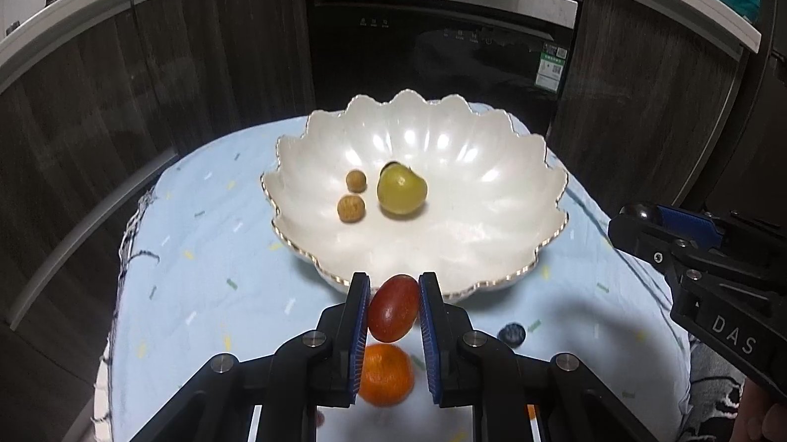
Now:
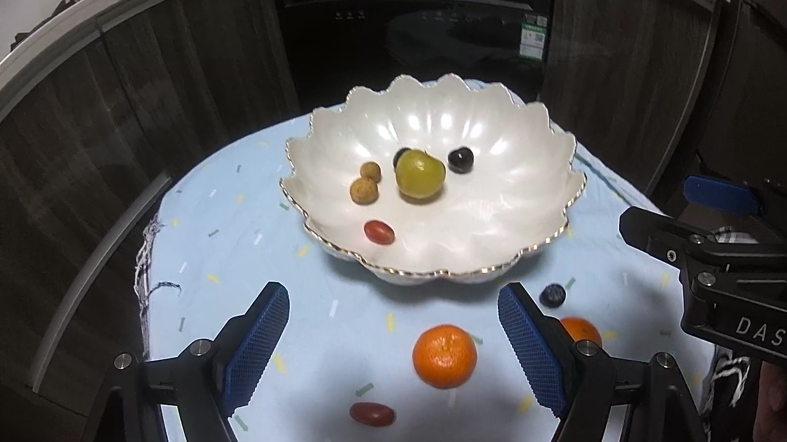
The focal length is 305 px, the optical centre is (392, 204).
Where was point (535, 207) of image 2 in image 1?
[512, 241]
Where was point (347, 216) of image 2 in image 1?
[322, 219]
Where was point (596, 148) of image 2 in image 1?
[599, 189]
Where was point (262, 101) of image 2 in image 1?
[279, 95]
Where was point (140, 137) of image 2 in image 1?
[154, 109]
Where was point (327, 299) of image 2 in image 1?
[286, 296]
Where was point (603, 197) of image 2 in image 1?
[592, 241]
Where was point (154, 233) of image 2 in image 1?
[147, 204]
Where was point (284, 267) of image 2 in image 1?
[254, 257]
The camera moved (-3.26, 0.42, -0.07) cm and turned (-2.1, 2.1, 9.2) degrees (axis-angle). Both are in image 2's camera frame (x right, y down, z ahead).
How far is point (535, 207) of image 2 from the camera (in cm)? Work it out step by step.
Same point in image 1: (512, 241)
Lens distortion: too large to triangulate
Depth by eye: about 27.0 cm
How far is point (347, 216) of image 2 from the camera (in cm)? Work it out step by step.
Same point in image 1: (322, 219)
Lens distortion: small
Without the rotation = (322, 219) rotated by (2.1, -2.1, -9.2) degrees = (313, 220)
Parallax in x = 313 - 347 = -34 px
Pixels from centre = 313 - 392 = -79 px
Depth = (focal length * move right - pixels from centre * move ahead) / parallax = (305 * (-3.26) - (-79) * (-0.07)) / (-34) = (-994.3 - 5.53) / (-34) = -999.83 / (-34) = 29.4 cm
